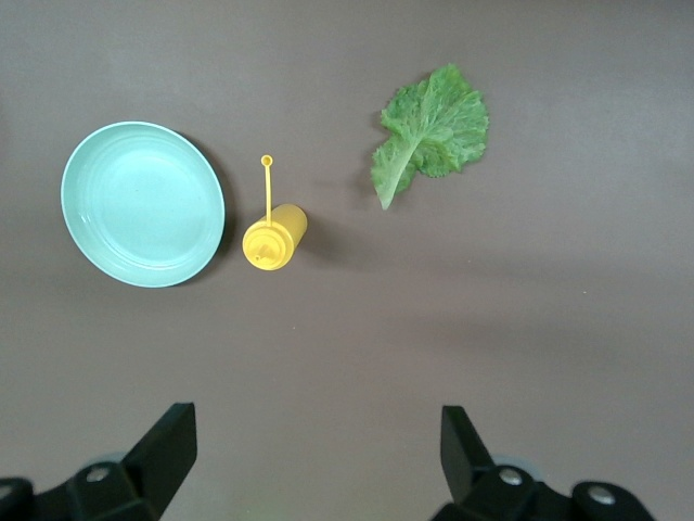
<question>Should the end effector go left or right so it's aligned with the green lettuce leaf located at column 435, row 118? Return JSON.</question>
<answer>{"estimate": "right"}</answer>
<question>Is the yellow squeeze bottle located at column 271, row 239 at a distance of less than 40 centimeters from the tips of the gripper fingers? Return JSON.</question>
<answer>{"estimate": true}</answer>
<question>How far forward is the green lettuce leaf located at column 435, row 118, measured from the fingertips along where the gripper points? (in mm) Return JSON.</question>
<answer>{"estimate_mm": 332}</answer>
